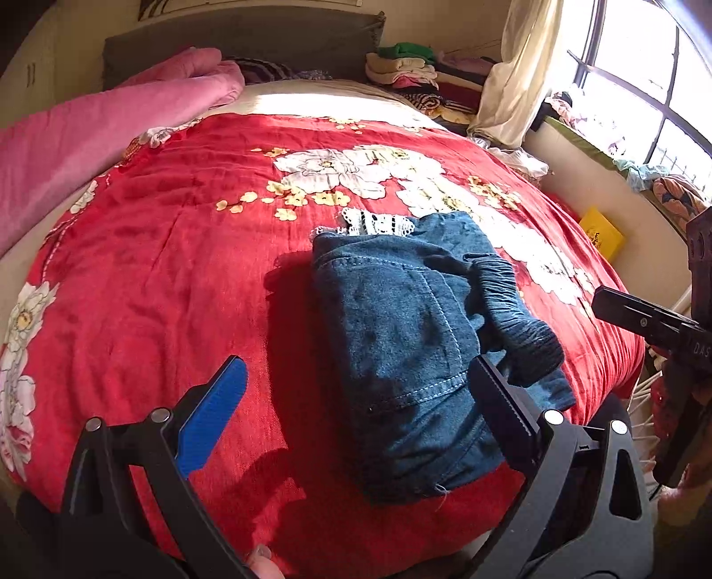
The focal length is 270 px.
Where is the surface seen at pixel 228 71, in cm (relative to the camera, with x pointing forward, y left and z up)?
(98.0, 65.5, 109.4)

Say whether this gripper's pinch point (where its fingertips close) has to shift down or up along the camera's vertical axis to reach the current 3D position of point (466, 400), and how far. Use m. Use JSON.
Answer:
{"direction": "down", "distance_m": 0.024}

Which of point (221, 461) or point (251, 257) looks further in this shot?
point (251, 257)

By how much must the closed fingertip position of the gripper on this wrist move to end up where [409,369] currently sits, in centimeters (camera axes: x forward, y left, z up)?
(0.0, -2.7, -0.8)

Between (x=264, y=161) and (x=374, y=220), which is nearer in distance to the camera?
(x=374, y=220)

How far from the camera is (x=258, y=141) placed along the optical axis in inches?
16.19

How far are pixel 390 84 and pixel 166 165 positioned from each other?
1603mm

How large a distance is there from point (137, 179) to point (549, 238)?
61.2cm

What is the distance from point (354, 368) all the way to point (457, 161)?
0.512 m

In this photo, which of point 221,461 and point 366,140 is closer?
point 221,461

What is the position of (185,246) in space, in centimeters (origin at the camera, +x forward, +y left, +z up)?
(22.3, 16.1, 3.6)

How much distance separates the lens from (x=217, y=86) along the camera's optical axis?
64.6cm

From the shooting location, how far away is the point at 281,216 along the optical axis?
0.886 ft

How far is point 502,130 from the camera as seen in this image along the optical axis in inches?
53.07

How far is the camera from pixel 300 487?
4.72 inches

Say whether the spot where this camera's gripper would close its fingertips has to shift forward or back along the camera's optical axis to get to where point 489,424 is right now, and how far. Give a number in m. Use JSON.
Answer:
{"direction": "back", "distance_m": 0.049}

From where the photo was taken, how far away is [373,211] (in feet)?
0.993

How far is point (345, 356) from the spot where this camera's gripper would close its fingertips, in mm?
14

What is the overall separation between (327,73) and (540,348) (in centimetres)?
205.7

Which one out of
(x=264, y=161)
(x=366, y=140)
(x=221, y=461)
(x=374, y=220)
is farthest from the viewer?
(x=366, y=140)

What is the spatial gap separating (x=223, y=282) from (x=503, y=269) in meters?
0.217

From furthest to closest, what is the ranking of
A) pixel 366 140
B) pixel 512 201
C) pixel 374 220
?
1. pixel 366 140
2. pixel 512 201
3. pixel 374 220

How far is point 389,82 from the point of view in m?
1.394

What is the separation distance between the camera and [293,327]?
0.187 meters

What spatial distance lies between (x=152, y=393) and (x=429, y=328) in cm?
17.9

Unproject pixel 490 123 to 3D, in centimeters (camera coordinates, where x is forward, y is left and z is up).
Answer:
(138.9, -86.6, 103.1)

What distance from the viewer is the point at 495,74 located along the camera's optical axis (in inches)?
50.24
